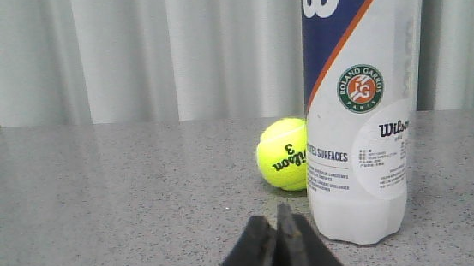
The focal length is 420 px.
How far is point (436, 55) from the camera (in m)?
0.641
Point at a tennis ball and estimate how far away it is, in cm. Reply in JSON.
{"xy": [280, 156], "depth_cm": 37.0}
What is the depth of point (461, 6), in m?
0.608
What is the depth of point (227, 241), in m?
0.320
